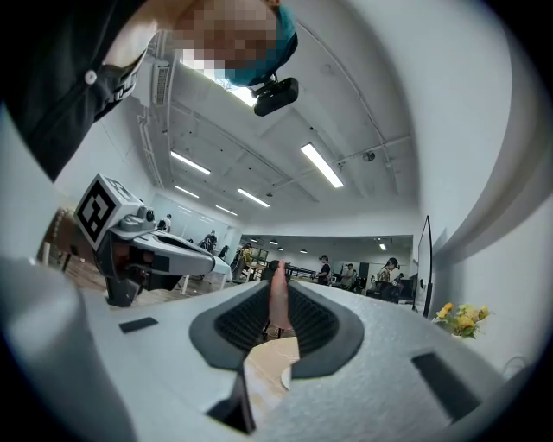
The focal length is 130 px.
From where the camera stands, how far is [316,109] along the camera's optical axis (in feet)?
5.16

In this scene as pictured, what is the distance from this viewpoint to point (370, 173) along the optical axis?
2.34 metres

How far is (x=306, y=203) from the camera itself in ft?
15.42

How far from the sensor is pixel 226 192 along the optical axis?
19.307 feet

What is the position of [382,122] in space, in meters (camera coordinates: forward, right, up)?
(1.243, 1.432, 1.314)

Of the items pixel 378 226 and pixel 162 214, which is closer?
pixel 378 226

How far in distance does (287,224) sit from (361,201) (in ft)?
9.15

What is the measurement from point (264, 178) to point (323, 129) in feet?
8.78

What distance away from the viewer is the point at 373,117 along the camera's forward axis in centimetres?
122.4

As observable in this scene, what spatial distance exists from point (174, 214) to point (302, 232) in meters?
5.65

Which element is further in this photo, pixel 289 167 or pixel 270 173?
pixel 270 173

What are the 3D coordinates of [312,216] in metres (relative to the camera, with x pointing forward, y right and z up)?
(4.275, 1.174, 0.073)

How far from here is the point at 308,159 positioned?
2795mm

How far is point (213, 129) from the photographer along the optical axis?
2.68 metres

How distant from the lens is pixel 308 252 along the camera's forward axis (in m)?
5.40

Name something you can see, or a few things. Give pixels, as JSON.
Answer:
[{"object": "shrimp", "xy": [279, 297]}]

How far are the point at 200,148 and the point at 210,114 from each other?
5.448 feet

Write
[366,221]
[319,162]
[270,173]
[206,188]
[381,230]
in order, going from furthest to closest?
[206,188]
[270,173]
[366,221]
[381,230]
[319,162]
